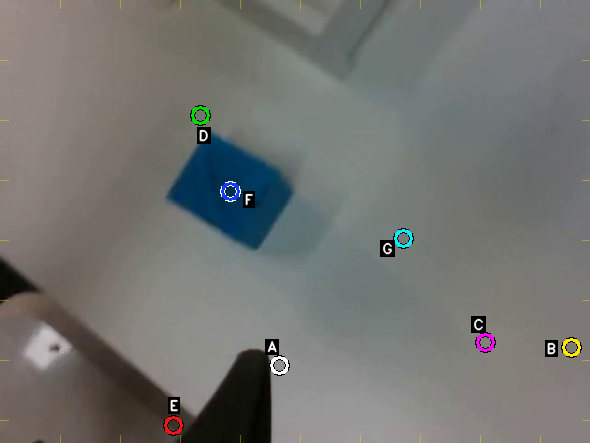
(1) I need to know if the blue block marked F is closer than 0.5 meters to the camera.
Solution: Yes
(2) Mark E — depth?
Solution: 0.350 meters
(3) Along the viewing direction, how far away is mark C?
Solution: 0.326 meters
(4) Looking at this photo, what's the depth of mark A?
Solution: 0.343 meters
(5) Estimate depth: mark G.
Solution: 0.343 meters
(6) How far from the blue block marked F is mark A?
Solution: 0.111 meters
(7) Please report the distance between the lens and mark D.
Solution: 0.380 meters
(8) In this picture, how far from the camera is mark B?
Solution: 0.318 meters
